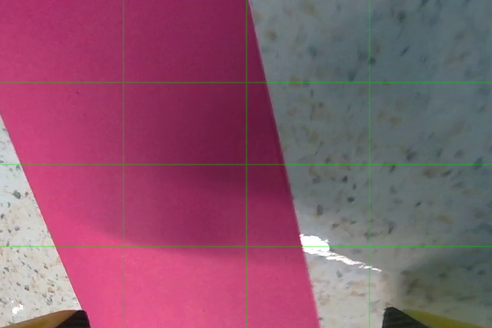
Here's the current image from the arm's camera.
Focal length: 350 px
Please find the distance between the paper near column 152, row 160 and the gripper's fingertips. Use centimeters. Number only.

5.7

